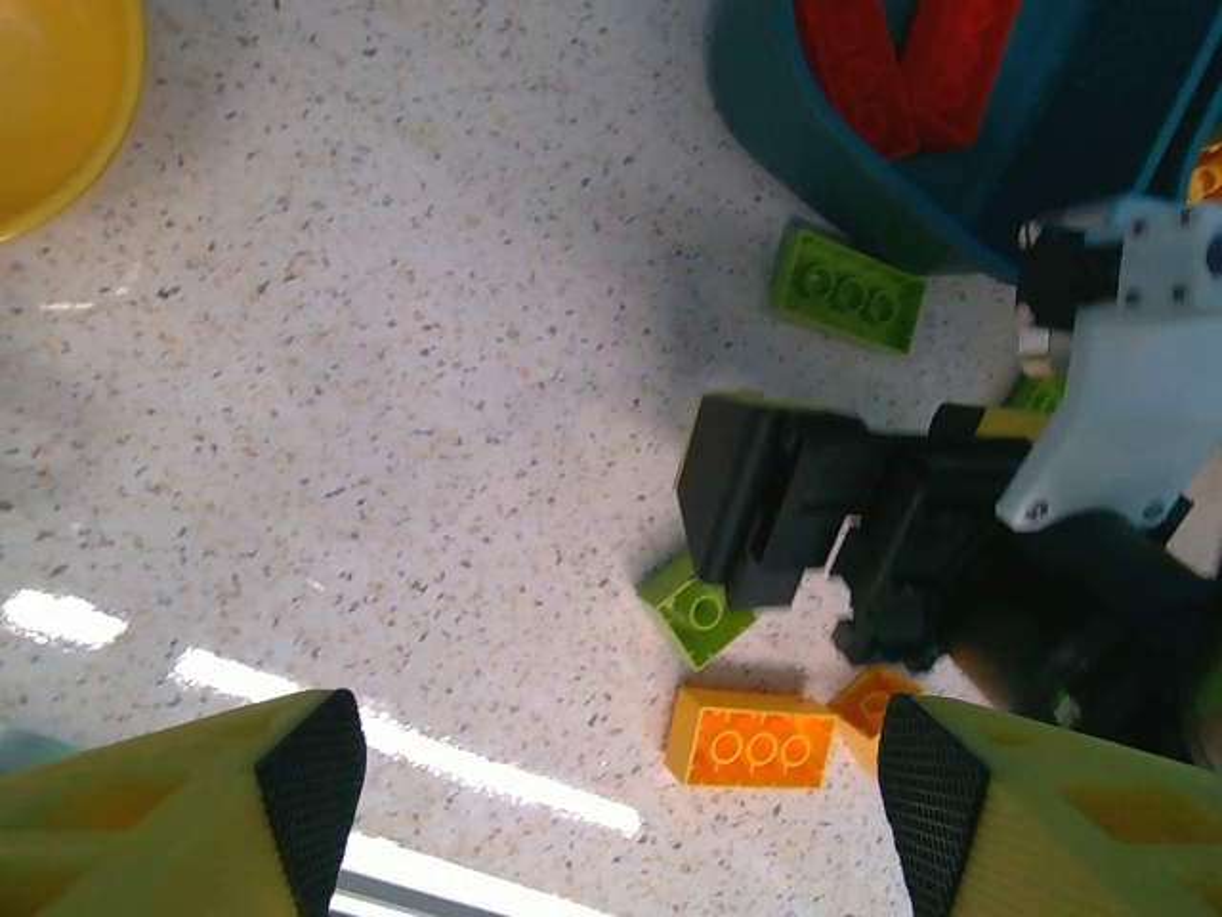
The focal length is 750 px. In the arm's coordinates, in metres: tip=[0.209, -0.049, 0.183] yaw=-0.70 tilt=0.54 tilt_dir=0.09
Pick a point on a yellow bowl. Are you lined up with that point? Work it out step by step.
Yellow bowl: pixel (69, 52)
Where the gripper would land: (428, 511)
Offset right in the image ≈ -0.094 m
Offset up in the image ≈ 0.135 m
Image right, in the arm's axes = (cos(yaw), sin(yaw)) = (cos(-0.70), sin(-0.70)) = (0.765, -0.644)
Image up, in the arm's axes = (-sin(yaw), cos(yaw)) = (0.644, 0.765)
Move = offset right × image right + offset up × image up = -0.094 × (0.765, -0.644) + 0.135 × (0.644, 0.765) = (0.015, 0.164) m
Goal = tip + move = (0.209, -0.049) + (0.015, 0.164) = (0.224, 0.115) m
Length of the move = √(0.015² + 0.164²) = 0.165 m
Lined up (within 0.02 m)? 0.165 ≥ 0.02, so no
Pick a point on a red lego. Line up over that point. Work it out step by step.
Red lego: pixel (957, 37)
Where the gripper would land: (428, 511)
Offset right in the image ≈ 0.198 m
Offset up in the image ≈ 0.175 m
Image right, in the arm's axes = (cos(yaw), sin(yaw)) = (cos(-0.70), sin(-0.70)) = (0.765, -0.644)
Image up, in the arm's axes = (-sin(yaw), cos(yaw)) = (0.644, 0.765)
Move = offset right × image right + offset up × image up = 0.198 × (0.765, -0.644) + 0.175 × (0.644, 0.765) = (0.264, 0.006) m
Goal = tip + move = (0.209, -0.049) + (0.264, 0.006) = (0.473, -0.043) m
Length of the move = √(0.264² + 0.006²) = 0.264 m
Lined up before the move (within 0.02 m)? 0.264 ≥ 0.02, so no
